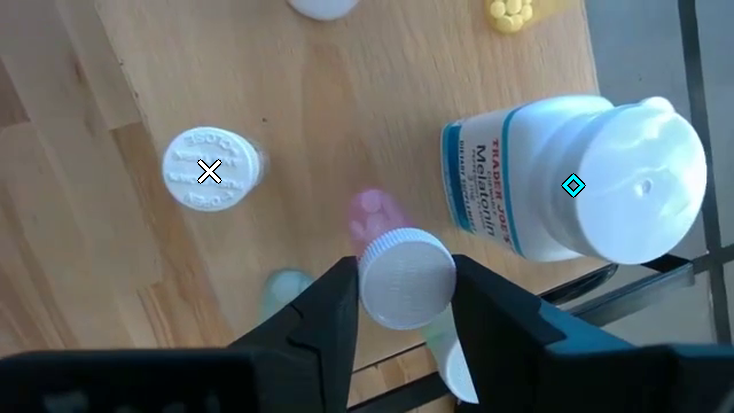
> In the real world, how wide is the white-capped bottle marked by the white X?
Approximately 0.7 inches.
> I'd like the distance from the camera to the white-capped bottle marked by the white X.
Around 3.1 inches.
